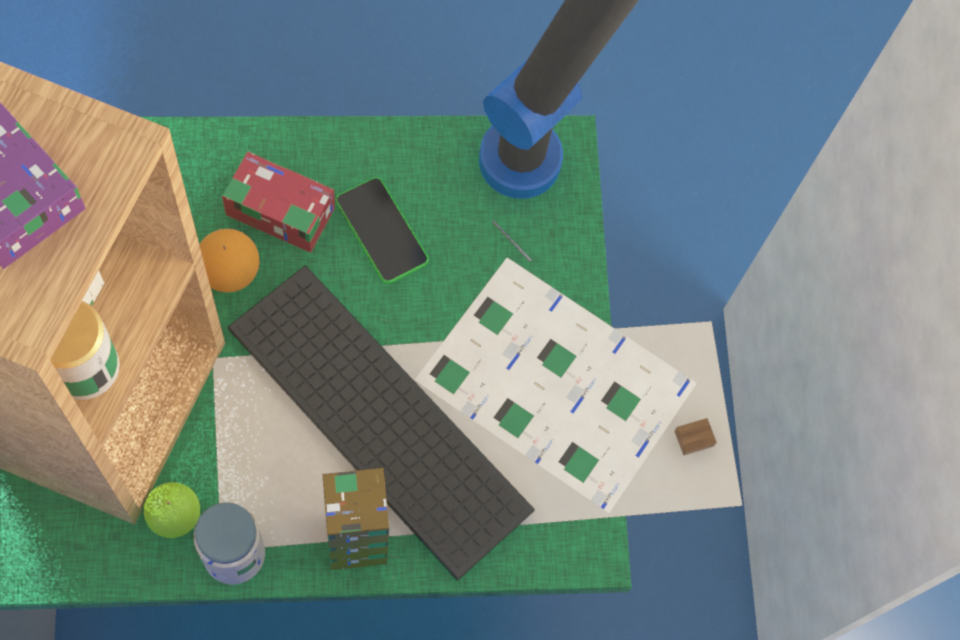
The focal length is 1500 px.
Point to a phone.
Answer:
(382, 230)

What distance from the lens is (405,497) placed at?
1841 millimetres

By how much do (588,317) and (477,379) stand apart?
17.0 centimetres

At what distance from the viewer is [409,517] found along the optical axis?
183.6cm

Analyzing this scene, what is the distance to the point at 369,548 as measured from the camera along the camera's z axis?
1.729m

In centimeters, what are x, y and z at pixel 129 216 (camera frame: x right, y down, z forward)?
(-36.7, -10.8, 157.3)

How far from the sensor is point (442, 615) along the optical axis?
101.98 inches

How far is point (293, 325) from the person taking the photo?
6.266ft

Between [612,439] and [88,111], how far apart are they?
2.694 ft

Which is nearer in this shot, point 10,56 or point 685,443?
point 685,443

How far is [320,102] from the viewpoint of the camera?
2.925m

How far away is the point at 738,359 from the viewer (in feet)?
8.934

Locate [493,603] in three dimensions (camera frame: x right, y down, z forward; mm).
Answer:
(23, 491, 2604)

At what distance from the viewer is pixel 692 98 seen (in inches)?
117.56

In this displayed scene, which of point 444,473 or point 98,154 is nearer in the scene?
point 98,154

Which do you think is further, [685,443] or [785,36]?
[785,36]

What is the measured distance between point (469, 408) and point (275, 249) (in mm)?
331

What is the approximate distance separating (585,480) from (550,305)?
0.779ft

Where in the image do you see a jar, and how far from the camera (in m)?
[229, 543], 1.697 m
